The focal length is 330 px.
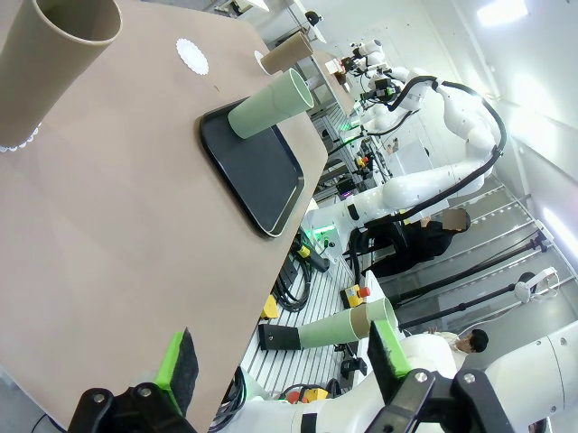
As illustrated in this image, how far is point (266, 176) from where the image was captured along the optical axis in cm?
68.5

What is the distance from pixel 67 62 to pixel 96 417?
0.217m

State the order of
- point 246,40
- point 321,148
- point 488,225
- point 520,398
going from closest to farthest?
point 520,398, point 246,40, point 321,148, point 488,225

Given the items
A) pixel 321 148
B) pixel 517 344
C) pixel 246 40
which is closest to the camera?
pixel 246 40

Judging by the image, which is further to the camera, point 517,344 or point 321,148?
point 517,344

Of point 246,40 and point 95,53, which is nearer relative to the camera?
point 95,53

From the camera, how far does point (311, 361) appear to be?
829mm

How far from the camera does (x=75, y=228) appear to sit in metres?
0.276

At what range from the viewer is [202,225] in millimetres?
453

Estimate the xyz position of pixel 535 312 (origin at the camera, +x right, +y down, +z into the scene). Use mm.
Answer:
(2483, 934, 2513)

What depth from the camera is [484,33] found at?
121.47 inches

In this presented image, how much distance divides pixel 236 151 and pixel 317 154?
513mm

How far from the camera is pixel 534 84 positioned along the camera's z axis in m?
2.577

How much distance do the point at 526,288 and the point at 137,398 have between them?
1552 mm

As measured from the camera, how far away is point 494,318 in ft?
9.087

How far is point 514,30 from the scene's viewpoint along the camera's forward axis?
2.426 meters

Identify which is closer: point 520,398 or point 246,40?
point 520,398

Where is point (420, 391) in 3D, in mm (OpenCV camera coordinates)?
(41, 53, 85)

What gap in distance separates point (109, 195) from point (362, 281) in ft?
3.938

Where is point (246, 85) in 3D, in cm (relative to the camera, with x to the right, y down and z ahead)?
(-10.6, -34.5, 78.7)

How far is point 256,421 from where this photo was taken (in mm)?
454

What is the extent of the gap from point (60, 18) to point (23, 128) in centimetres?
10.4

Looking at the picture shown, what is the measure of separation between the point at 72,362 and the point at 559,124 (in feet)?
12.682
